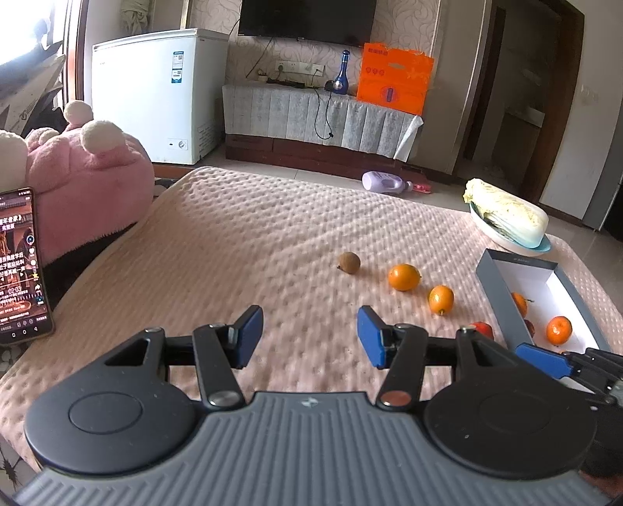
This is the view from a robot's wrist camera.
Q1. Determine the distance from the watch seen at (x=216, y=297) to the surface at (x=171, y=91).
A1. No watch in view

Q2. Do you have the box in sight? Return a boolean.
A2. True

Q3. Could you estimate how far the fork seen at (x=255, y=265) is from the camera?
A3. No fork visible

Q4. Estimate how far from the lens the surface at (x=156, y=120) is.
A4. 1.46m

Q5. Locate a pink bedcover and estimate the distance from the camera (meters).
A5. (x=249, y=241), 0.37m

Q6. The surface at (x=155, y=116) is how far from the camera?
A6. 1.45m

